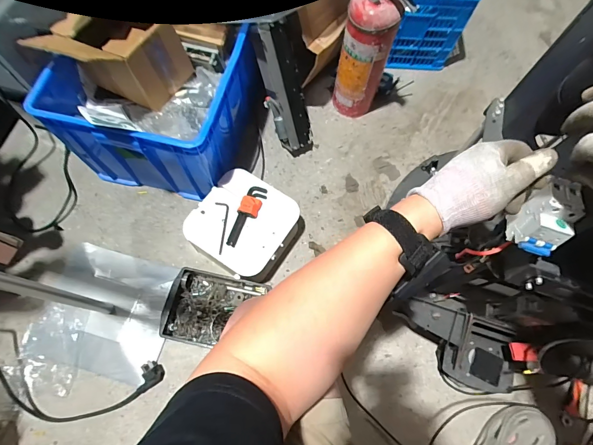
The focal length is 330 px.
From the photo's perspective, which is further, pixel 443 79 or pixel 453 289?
pixel 443 79

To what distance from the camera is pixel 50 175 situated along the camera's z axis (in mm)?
1030

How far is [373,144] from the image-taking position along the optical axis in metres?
1.081

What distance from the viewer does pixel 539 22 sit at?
1316mm

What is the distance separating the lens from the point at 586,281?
42.5 centimetres

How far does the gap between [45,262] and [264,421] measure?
98.8 cm

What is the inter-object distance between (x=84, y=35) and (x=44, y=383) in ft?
2.750

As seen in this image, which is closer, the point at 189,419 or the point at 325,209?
the point at 189,419

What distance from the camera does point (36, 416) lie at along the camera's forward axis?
779mm

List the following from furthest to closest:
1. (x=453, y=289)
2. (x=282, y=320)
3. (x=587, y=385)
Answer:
(x=587, y=385) → (x=453, y=289) → (x=282, y=320)

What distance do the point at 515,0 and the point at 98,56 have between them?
1.583 meters

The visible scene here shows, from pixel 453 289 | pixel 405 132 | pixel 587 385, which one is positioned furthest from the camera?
pixel 405 132

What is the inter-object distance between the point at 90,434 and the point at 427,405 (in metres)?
0.817

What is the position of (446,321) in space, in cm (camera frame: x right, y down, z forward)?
(32.9, 21.6, 71.8)

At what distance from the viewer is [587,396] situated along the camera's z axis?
2.642 feet

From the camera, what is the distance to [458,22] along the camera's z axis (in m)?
1.038

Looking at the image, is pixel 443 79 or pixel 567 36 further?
pixel 443 79

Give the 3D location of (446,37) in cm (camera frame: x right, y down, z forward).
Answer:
(49.4, -60.9, 108.2)

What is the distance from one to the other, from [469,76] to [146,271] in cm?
127.8

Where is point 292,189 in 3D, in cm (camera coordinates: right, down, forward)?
(-1.1, -10.0, 100.0)

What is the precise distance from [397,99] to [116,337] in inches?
43.73

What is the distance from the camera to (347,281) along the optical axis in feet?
0.964

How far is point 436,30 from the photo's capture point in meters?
1.052
